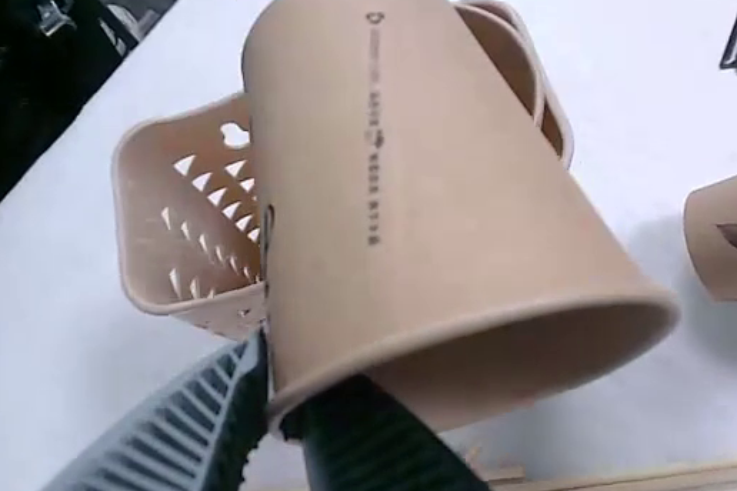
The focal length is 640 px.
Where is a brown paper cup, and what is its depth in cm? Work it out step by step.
Pixel: (723, 214)
Edge pixels: (723, 180), (723, 299)
Apparent size = 299 − 180 = 119 px
Real size ≈ 4.9 cm
Depth = focal length × real size / apparent size = 640 × 4.9 / 119 = 26.4 cm
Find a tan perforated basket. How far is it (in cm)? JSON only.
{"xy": [183, 179], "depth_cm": 26.5}
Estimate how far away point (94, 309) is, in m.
0.40
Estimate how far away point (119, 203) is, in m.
0.22
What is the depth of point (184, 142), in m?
0.25
